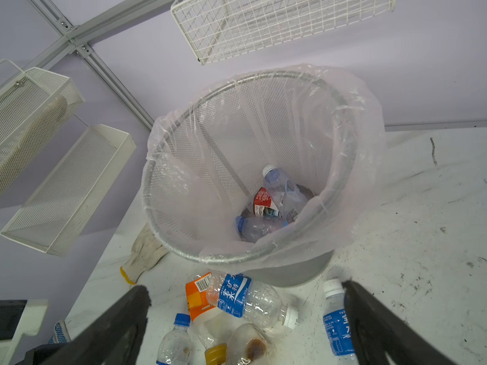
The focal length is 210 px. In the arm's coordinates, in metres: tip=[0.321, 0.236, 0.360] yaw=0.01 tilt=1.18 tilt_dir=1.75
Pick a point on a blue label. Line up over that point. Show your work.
Blue label: at (237, 283)
Spot straight below the gripper: (320, 336)
Gap right in the picture ≈ -0.119 m
Gap up in the picture ≈ 0.072 m
Picture right, in the arm's axes = (cos(yaw), sin(yaw)) = (cos(0.01), sin(0.01)) = (1.000, 0.010)
Picture up, in the arm's axes = (-sin(yaw), cos(yaw)) = (-0.010, 1.000)
Move = gap right × picture right + gap up × picture up = -0.119 × (1.000, 0.010) + 0.072 × (-0.010, 1.000) = (-0.120, 0.071) m
Goal = tip + move = (0.321, 0.236) + (-0.120, 0.071) = (0.201, 0.307) m
Distance to move = √((-0.120)² + 0.071²) = 0.139 m
Lined up before the move (within 0.02 m)? 0.139 ≥ 0.02, so no
